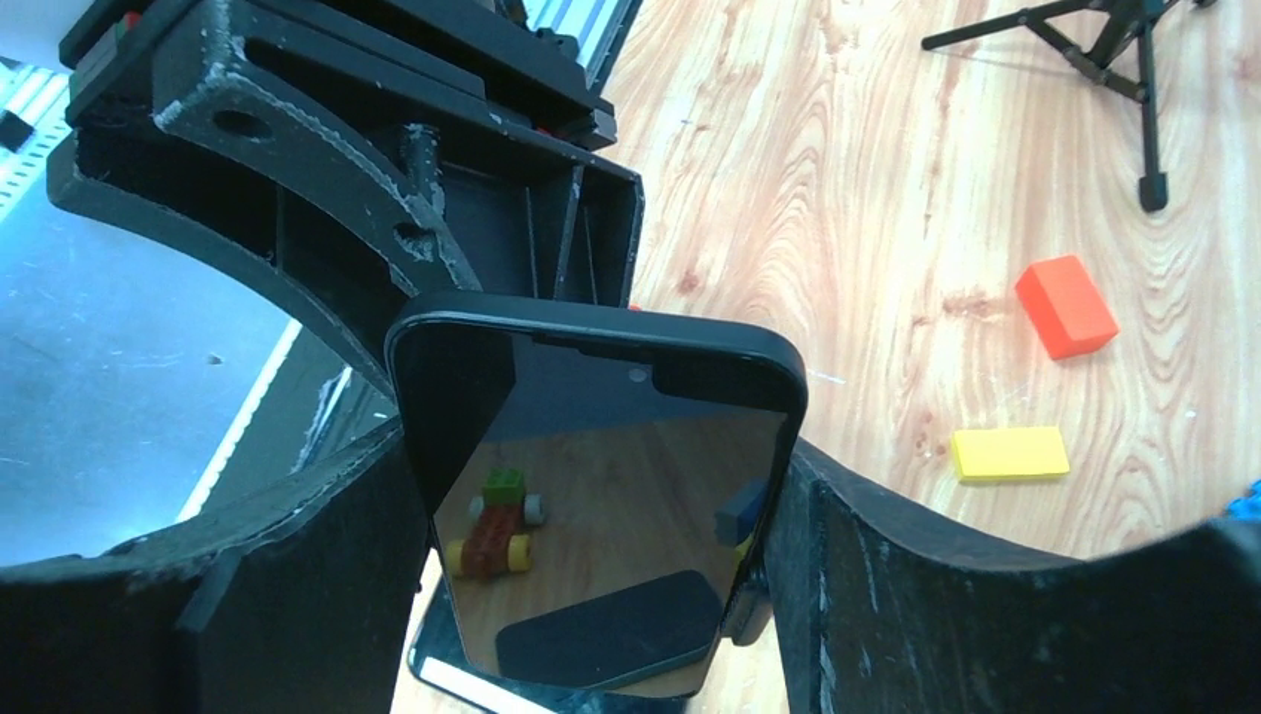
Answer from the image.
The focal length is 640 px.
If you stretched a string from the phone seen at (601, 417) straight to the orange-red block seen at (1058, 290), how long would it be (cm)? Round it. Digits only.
34
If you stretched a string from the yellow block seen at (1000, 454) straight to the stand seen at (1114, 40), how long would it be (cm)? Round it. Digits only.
28
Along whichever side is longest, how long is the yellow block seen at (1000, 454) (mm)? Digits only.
53
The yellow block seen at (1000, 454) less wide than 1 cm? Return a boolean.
false
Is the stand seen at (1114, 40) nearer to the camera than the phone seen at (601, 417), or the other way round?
phone
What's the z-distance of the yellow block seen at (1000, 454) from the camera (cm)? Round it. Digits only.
33
